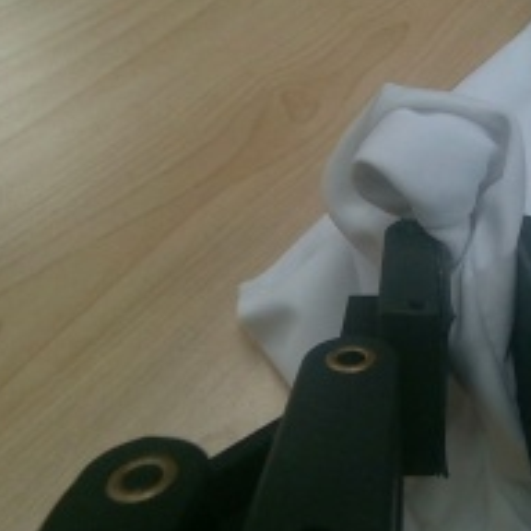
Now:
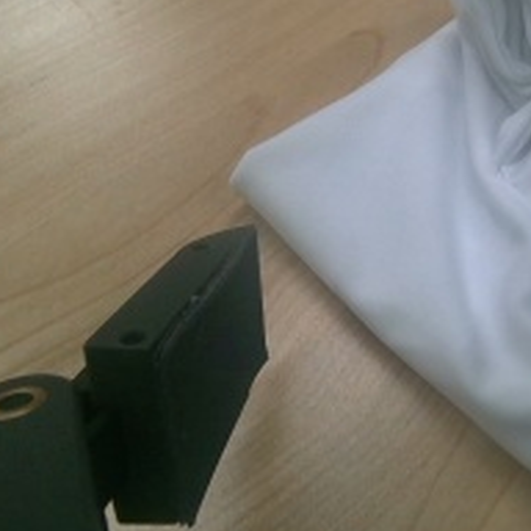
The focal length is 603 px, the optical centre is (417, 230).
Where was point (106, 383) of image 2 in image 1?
on the gripper
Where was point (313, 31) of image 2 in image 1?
hidden
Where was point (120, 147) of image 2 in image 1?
out of view
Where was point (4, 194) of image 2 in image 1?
out of view
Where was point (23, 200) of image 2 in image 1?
out of view
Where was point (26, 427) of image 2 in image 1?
on the gripper
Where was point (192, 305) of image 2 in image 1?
on the gripper
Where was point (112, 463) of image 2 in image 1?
on the gripper
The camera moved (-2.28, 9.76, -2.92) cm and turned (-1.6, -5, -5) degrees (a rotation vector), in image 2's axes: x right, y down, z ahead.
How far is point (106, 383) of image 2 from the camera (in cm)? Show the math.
Same point in image 1: it moves with the camera, so can't triangulate
Depth ≈ 6.3 cm
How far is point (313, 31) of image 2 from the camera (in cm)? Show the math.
Same point in image 1: hidden, so can't triangulate
Depth ≈ 17.3 cm
